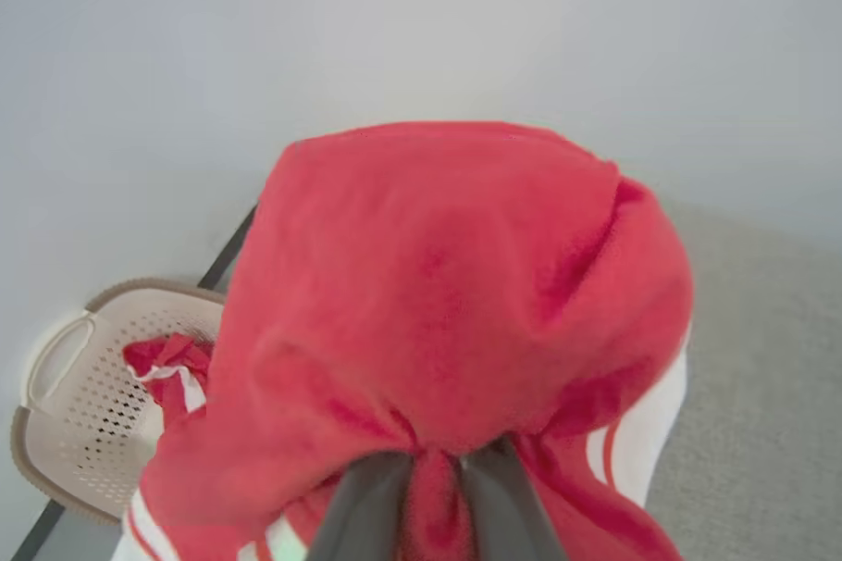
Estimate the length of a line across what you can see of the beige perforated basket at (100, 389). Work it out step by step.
Real size ≈ 25.2 cm
Edge pixels: (46, 495), (159, 278)
Size in pixels = √((159 - 46)² + (495 - 278)²) = 245 px
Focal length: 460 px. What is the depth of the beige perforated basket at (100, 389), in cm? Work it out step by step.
Distance = focal length × real size / size in pixels = 460 × 25.2 / 245 = 47.3 cm
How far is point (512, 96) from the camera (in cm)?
38.5
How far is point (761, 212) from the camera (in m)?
0.37
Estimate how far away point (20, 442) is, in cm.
43.8
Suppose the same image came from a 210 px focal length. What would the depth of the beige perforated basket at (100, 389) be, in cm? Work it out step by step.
Distance = focal length × real size / size in pixels = 210 × 25.2 / 245 = 21.6 cm
